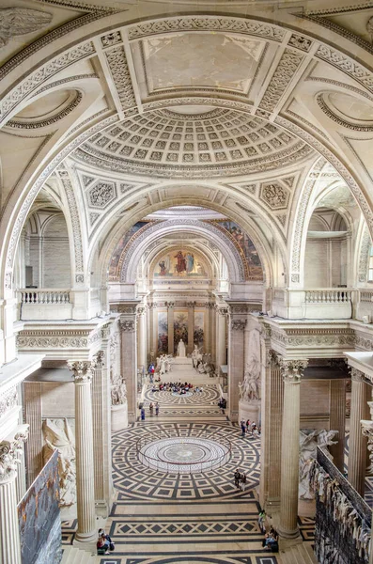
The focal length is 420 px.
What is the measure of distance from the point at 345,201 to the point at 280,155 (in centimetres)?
388

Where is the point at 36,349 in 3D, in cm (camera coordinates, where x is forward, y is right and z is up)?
(1402, -498, -223)

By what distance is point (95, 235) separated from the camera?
1537cm

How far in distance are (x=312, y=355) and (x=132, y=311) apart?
15862mm

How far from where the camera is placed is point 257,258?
26938mm

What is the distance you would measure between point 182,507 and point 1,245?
1440 cm

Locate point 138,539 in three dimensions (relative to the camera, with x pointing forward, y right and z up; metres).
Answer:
(15.59, -1.77, -9.47)

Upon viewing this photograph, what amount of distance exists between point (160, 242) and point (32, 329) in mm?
26537

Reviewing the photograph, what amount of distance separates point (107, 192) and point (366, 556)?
13.1m

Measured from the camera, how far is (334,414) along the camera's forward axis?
663 inches

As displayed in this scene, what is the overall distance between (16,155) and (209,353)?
3670 centimetres

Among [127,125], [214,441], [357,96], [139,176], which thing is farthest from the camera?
[214,441]

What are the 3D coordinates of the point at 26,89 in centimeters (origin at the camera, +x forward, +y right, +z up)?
(657, -248, 298)

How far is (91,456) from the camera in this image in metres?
14.6

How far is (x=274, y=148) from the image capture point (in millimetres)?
13094

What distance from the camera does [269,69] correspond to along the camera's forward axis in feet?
25.9

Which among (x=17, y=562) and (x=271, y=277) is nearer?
(x=17, y=562)

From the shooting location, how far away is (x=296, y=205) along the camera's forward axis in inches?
571

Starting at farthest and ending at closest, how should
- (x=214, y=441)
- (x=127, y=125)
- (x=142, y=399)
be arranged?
(x=142, y=399) > (x=214, y=441) > (x=127, y=125)

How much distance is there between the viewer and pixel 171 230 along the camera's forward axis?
30734mm

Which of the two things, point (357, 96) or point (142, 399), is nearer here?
point (357, 96)

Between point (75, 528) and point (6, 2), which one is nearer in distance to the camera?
point (6, 2)

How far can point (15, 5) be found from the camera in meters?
5.57
